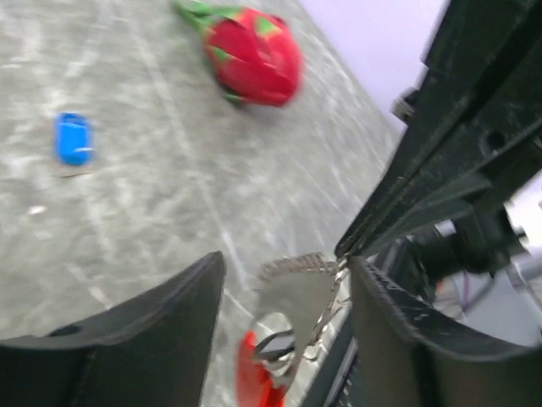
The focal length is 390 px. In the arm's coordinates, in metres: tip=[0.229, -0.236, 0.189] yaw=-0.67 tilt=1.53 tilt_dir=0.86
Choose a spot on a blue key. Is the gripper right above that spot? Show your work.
Blue key: pixel (74, 139)
Where the gripper would land: (128, 360)
Offset right in the image ≈ -0.088 m
Offset up in the image ≈ 0.146 m
Image right, in the arm's axes = (cos(yaw), sin(yaw)) = (cos(-0.67), sin(-0.67)) = (0.784, -0.621)
Image up, in the arm's axes = (-sin(yaw), cos(yaw)) = (0.621, 0.784)
Move = offset right × image right + offset up × image up = -0.088 × (0.784, -0.621) + 0.146 × (0.621, 0.784) = (0.022, 0.169) m
Target = tip + move = (0.229, -0.236) + (0.022, 0.169) = (0.251, -0.067) m
Length of the move = √(0.022² + 0.169²) = 0.170 m
Lined up (within 0.02 m)? 0.170 ≥ 0.02, so no
